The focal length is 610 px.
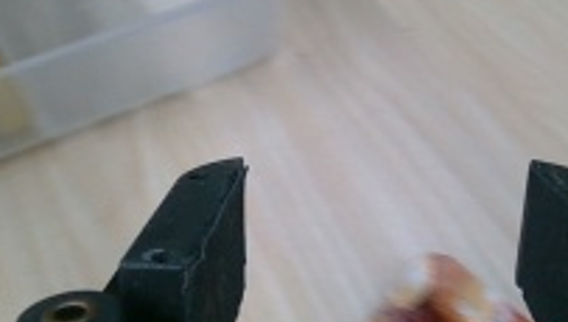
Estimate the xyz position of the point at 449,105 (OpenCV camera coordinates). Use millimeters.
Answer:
(72, -24, 259)

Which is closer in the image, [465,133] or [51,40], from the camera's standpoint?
[465,133]

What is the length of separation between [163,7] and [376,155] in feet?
0.46

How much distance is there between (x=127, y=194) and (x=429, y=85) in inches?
5.36

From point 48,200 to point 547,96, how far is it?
8.34 inches

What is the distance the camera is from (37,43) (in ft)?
0.99

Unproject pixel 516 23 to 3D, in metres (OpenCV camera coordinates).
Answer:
(0.112, -0.066, 0.284)

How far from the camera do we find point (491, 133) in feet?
0.81

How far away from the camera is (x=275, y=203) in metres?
0.24

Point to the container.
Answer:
[79,35]

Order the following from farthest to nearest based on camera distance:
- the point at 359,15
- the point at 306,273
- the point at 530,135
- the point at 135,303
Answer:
1. the point at 359,15
2. the point at 530,135
3. the point at 306,273
4. the point at 135,303

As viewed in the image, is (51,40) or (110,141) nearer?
(110,141)

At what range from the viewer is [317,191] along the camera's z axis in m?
0.24

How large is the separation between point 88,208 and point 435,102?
149 mm

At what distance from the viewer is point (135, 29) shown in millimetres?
227

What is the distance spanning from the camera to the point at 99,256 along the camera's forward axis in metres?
0.23

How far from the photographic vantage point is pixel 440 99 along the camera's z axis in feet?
0.86

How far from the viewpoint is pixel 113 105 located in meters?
0.26
